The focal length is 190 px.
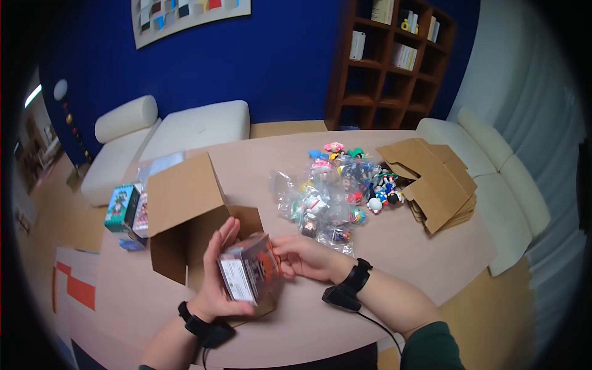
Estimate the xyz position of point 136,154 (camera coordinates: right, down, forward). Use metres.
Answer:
(-1.472, -0.288, 1.195)

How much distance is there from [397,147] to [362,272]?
1.369 feet

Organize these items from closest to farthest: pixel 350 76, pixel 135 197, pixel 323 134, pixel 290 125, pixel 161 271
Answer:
pixel 161 271, pixel 135 197, pixel 323 134, pixel 350 76, pixel 290 125

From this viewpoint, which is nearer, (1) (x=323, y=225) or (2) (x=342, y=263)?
(2) (x=342, y=263)

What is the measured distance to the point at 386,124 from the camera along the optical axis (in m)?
1.75

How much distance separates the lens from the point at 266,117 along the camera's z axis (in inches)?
73.94

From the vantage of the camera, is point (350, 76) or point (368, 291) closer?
point (368, 291)

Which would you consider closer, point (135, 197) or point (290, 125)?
point (135, 197)

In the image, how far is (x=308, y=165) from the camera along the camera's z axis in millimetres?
546

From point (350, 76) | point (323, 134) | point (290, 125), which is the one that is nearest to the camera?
point (323, 134)

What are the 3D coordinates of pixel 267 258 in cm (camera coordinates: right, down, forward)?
(-5.4, 11.4, 28.4)

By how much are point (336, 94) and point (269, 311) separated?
1.72 m

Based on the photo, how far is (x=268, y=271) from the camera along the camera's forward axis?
0.899 ft

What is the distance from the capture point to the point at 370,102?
5.281 ft

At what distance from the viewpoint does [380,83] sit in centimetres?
149.7

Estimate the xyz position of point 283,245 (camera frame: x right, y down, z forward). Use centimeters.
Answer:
(-3.1, 10.2, 32.0)

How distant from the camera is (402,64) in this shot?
53.83 inches

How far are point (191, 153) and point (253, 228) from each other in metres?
0.40

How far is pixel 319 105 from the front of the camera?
1872mm

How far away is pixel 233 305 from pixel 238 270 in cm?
5.9

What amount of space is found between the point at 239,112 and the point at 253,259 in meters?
1.56

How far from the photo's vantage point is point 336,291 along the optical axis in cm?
29.0

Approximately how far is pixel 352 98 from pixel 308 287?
5.516ft
